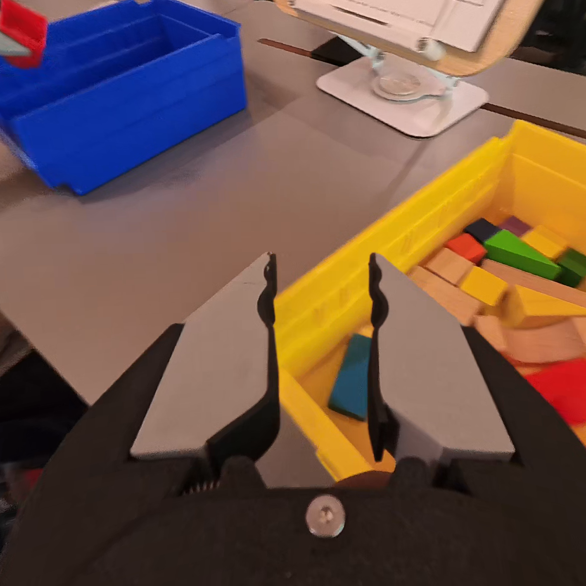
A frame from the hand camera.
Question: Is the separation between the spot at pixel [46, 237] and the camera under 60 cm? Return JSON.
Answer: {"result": true}

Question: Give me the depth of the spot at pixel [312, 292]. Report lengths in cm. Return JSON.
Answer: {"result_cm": 20.9}

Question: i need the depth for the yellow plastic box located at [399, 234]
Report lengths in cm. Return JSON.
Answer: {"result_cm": 23.7}

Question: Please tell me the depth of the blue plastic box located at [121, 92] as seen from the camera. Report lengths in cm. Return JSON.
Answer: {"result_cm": 37.8}

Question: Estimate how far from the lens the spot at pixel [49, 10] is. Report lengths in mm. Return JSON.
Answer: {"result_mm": 816}

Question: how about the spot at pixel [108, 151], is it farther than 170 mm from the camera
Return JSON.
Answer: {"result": true}

